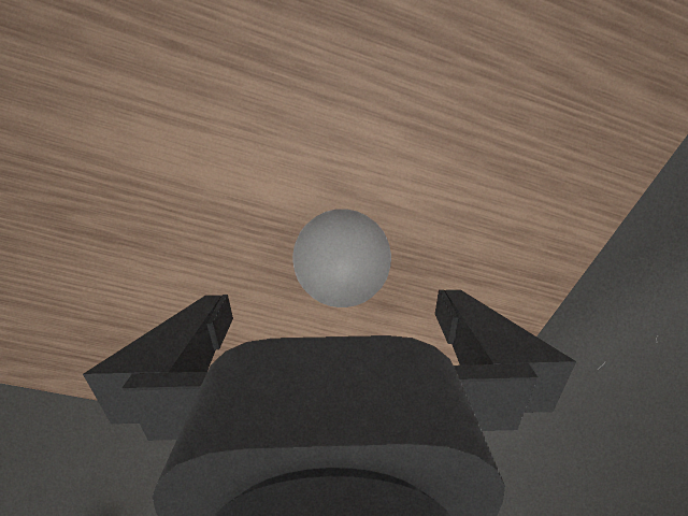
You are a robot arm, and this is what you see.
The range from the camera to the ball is 0.109 meters.
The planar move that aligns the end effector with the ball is 0.003 meters to the right and 0.031 meters up.
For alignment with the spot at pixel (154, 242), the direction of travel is left.
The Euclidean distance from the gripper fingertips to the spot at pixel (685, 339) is 0.200 meters.
